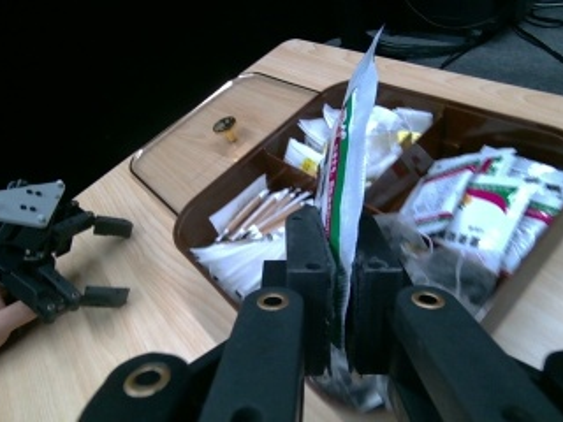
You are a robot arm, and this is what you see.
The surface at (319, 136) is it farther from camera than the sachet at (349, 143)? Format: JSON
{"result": true}
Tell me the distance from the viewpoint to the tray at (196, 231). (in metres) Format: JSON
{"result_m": 0.355}
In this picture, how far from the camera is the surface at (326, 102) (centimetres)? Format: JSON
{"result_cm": 40.8}
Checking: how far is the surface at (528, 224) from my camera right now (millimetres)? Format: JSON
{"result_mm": 254}
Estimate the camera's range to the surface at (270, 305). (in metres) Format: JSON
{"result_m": 0.071}
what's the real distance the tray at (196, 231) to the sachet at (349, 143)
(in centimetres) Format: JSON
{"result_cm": 28.7}
